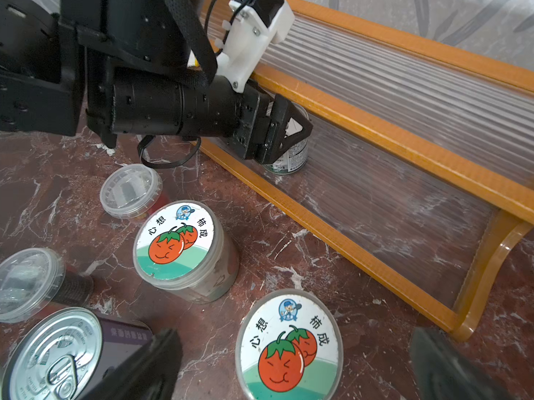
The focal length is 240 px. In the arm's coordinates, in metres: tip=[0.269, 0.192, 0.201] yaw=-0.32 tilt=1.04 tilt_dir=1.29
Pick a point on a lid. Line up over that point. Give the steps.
Lid: pixel (289, 349)
Where the gripper would land: (304, 353)
Offset right in the image ≈ -0.012 m
Offset up in the image ≈ 0.002 m
Image right, in the arm's axes = (cos(yaw), sin(yaw)) = (cos(-0.32), sin(-0.32)) = (0.949, -0.315)
Image up, in the arm's axes = (-sin(yaw), cos(yaw)) = (0.315, 0.949)
Move = offset right × image right + offset up × image up = -0.012 × (0.949, -0.315) + 0.002 × (0.315, 0.949) = (-0.011, 0.006) m
Target = tip + move = (0.269, 0.192) + (-0.011, 0.006) = (0.258, 0.198) m
Length of the move = √((-0.011)² + 0.006²) = 0.013 m
Already lined up (within 0.02 m)? 0.013 < 0.02, so yes
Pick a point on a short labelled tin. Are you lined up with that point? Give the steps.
Short labelled tin: pixel (76, 345)
Where the gripper would land: (304, 353)
Offset right in the image ≈ -0.190 m
Offset up in the image ≈ 0.003 m
Image right, in the arm's axes = (cos(yaw), sin(yaw)) = (cos(-0.32), sin(-0.32)) = (0.949, -0.315)
Image up, in the arm's axes = (-sin(yaw), cos(yaw)) = (0.315, 0.949)
Move = offset right × image right + offset up × image up = -0.190 × (0.949, -0.315) + 0.003 × (0.315, 0.949) = (-0.179, 0.063) m
Target = tip + move = (0.269, 0.192) + (-0.179, 0.063) = (0.090, 0.255) m
Length of the move = √((-0.179)² + 0.063²) = 0.190 m
Lined up (within 0.02 m)? 0.190 ≥ 0.02, so no
